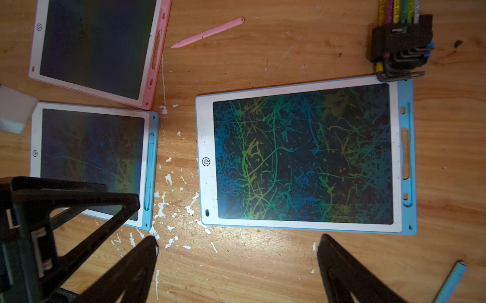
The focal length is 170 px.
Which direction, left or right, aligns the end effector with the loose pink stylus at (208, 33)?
Left
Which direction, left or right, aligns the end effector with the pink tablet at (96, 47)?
Left
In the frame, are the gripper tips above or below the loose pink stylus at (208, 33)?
Below
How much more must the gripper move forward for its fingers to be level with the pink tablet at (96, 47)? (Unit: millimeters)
287 millimeters
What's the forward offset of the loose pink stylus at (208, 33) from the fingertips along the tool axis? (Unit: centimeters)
24.6 centimeters
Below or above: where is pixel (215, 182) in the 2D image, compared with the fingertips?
Above
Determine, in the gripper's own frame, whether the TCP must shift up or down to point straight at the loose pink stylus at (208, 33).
Up
